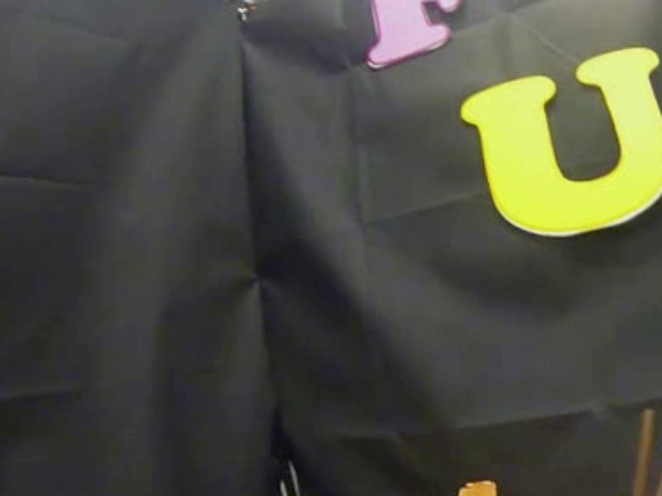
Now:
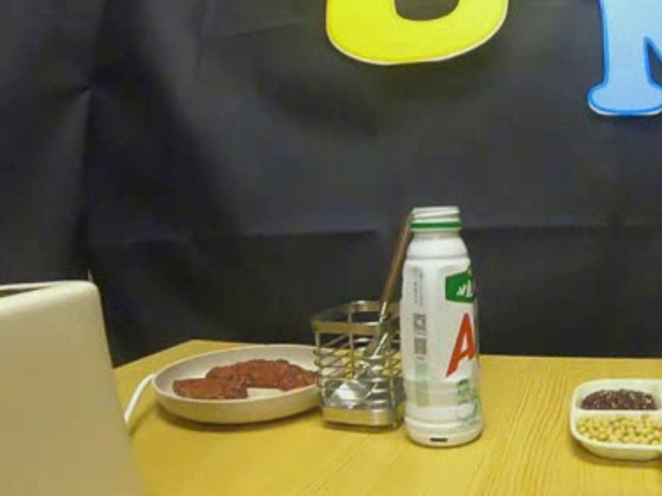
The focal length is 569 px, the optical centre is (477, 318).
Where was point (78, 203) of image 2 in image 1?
[270, 398]
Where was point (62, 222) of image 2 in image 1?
[257, 419]
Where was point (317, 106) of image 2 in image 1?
[503, 286]
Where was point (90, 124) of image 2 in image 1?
[263, 315]
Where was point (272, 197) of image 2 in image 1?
[481, 383]
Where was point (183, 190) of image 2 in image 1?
[384, 381]
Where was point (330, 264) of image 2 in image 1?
[551, 447]
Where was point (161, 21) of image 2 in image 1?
[312, 205]
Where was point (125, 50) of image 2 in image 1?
[282, 237]
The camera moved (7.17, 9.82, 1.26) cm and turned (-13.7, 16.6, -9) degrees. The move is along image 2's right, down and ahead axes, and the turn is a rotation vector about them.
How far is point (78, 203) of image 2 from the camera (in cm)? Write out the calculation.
Same point in image 1: (270, 398)
Lens distortion: too large to triangulate
Depth by eye ≈ 77.9 cm
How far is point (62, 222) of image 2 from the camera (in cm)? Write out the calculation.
Same point in image 1: (257, 419)
Lens distortion: too large to triangulate
Depth by eye ≈ 74.8 cm
